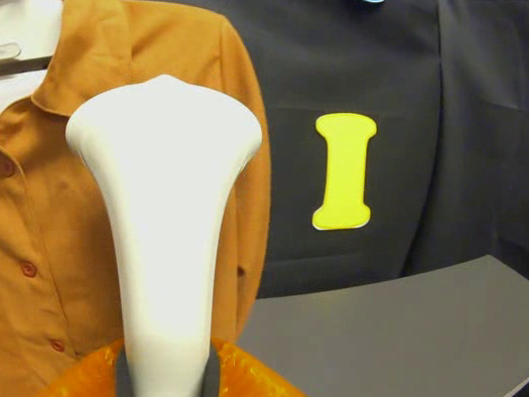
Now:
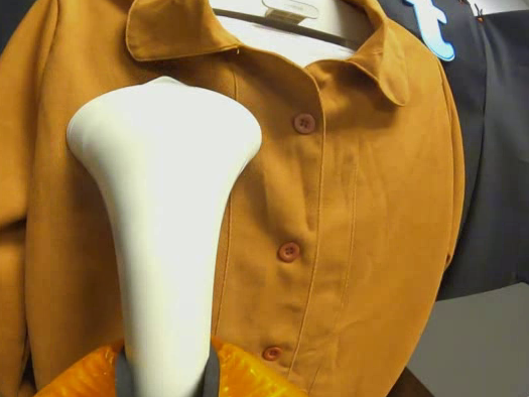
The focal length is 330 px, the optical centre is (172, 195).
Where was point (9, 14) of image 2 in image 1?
out of view
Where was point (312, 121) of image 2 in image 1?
[11, 165]
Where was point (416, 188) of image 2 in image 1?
hidden
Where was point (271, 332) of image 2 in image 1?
[44, 327]
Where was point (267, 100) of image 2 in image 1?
out of view
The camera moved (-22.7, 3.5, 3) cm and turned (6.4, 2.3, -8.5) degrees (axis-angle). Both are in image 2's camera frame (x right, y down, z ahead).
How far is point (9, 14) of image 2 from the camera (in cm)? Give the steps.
In image 1: out of view, so can't triangulate
Depth: about 52.6 cm
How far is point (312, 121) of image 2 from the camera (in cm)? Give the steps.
In image 1: (11, 165)
Lens distortion: too large to triangulate
Depth: about 20.2 cm
